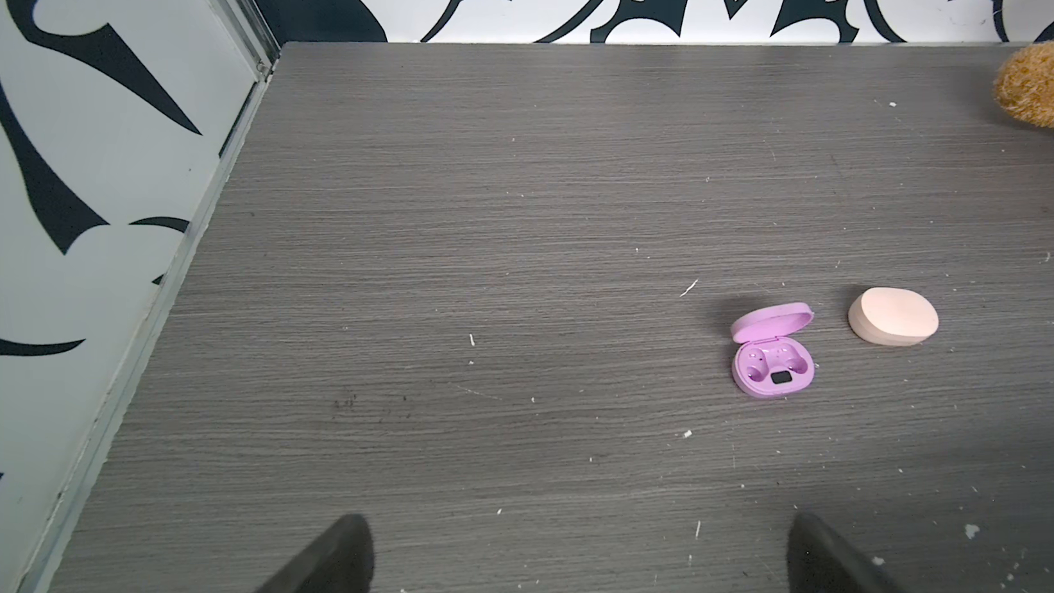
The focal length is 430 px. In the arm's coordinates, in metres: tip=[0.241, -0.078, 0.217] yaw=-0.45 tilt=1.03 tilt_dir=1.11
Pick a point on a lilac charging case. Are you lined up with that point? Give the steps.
Lilac charging case: pixel (773, 367)
Spot straight below the gripper: (560, 574)
Gap right in the image ~ 0.159 m
Gap up in the image ~ 0.124 m
Image right, in the arm's axes = (cos(yaw), sin(yaw)) = (cos(-0.45), sin(-0.45)) = (0.900, -0.435)
Image up, in the arm's axes = (-sin(yaw), cos(yaw)) = (0.435, 0.900)
Move = gap right * image right + gap up * image up = 0.159 * (0.900, -0.435) + 0.124 * (0.435, 0.900) = (0.197, 0.042) m
New position = tip + move = (0.241, -0.078) + (0.197, 0.042) = (0.438, -0.036) m
Distance to move = sqrt(0.197**2 + 0.042**2) = 0.201 m
Lined up (within 0.02 m)? 0.201 >= 0.02, so no
